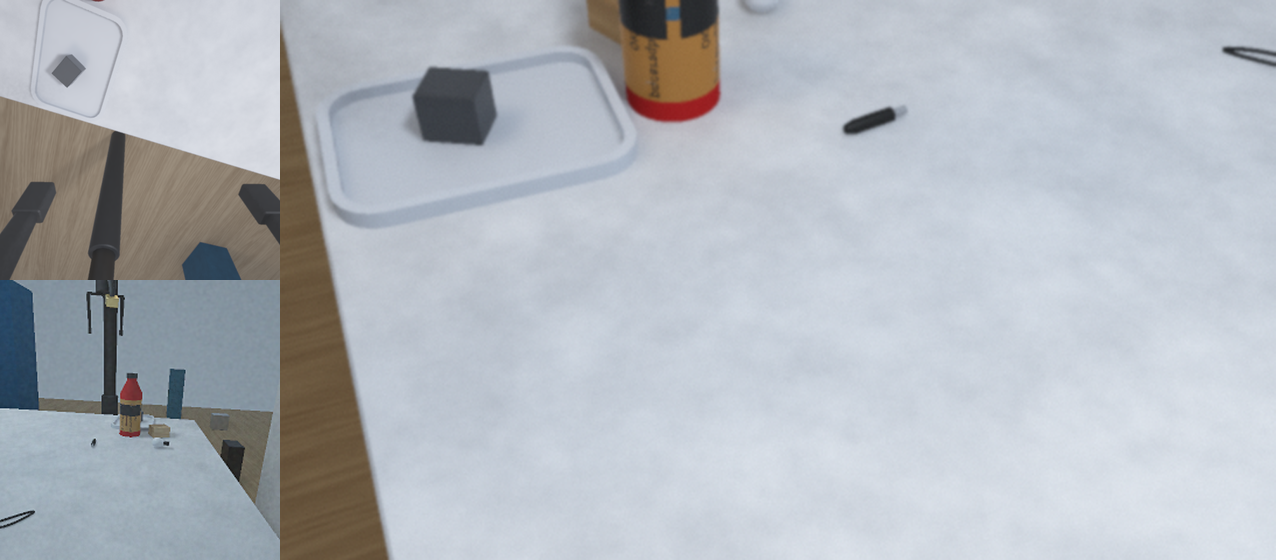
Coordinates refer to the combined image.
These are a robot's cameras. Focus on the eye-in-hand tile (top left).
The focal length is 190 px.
Comparing how far the surface at (277, 154) and the block at pixel (68, 70) are from the camera, the farther is the surface at (277, 154).
The z-distance from the camera to the tray at pixel (89, 45) is 30.3 cm.
The straight-line distance between the tray at pixel (89, 45) and the surface at (5, 220) is 174.4 cm.
The surface at (5, 220) is at a depth of 148.6 cm.
Measured from the camera, the surface at (31, 176) is 129.7 cm away.
Depth-wise, the surface at (96, 145) exceeds the surface at (43, 51) by 89.9 cm.
In this image, the depth of the surface at (76, 119) is roughly 111.7 cm.
The camera is separated from the surface at (158, 24) by 29.8 cm.
